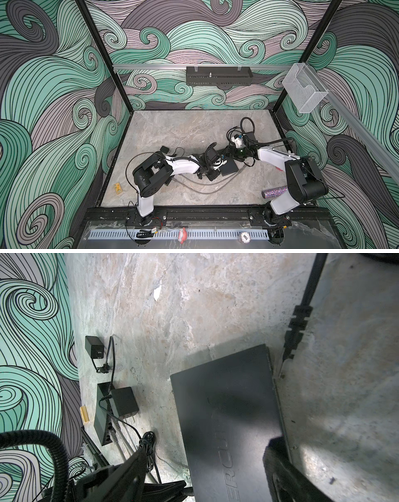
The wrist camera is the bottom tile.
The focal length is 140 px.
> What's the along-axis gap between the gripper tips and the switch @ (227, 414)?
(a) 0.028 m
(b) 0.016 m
a
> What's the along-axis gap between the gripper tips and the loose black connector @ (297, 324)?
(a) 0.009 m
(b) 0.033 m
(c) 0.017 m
b
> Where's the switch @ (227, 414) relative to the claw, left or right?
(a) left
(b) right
b
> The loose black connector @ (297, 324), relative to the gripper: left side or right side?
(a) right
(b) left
a
